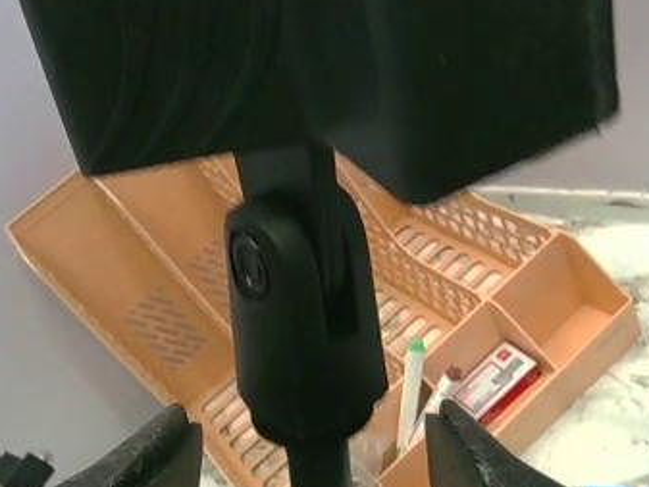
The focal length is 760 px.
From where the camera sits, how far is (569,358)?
563 millimetres

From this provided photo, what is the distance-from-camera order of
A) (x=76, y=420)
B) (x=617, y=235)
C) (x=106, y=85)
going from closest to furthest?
1. (x=106, y=85)
2. (x=617, y=235)
3. (x=76, y=420)

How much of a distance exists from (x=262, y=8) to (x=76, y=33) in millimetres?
25

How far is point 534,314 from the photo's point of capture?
24.10 inches

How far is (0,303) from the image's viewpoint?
678 mm

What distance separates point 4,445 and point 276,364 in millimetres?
665

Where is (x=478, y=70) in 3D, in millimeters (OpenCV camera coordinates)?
(15, -17, 76)

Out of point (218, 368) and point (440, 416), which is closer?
point (440, 416)

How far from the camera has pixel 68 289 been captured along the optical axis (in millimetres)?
671

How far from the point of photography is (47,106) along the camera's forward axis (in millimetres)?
696

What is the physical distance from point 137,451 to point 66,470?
0.689 metres

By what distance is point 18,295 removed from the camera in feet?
2.262

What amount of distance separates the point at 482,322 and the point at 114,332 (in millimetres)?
344

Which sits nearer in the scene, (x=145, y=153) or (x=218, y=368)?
(x=145, y=153)

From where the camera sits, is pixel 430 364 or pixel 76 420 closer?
pixel 430 364

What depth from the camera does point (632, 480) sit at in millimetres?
513

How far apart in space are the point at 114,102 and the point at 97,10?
11mm

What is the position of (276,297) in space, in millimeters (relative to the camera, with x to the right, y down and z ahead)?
(-7, 8, 110)

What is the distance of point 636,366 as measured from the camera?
1.900ft

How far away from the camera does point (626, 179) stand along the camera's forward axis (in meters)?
0.720

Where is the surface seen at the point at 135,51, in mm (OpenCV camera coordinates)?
(-24, -24, 98)

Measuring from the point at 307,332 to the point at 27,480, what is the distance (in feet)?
0.371

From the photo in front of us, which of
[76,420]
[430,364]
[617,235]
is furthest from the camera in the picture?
[76,420]
